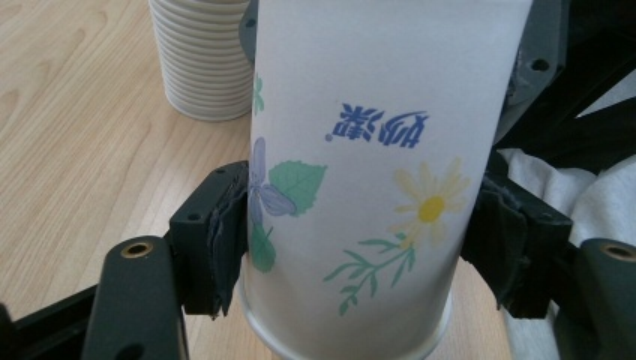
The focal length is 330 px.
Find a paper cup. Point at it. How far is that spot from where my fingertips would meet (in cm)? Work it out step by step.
Where the fingertips would meet: pixel (347, 185), depth ≈ 11.2 cm
Paper cup: pixel (383, 75), depth ≈ 5.8 cm
Ahead = object depth − fingertip depth = 5.8 − 11.2 = -5.4 cm
Right of the fingertips ≈ 0.2 cm
Down from the fingertips ≈ -2.0 cm
Distance = √(ahead² + right² + down²) = √((-5.4)² + 0.2² + (-2.0)²) = 5.8 cm
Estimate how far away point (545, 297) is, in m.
0.07
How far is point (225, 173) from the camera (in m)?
0.09
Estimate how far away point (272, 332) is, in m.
0.09
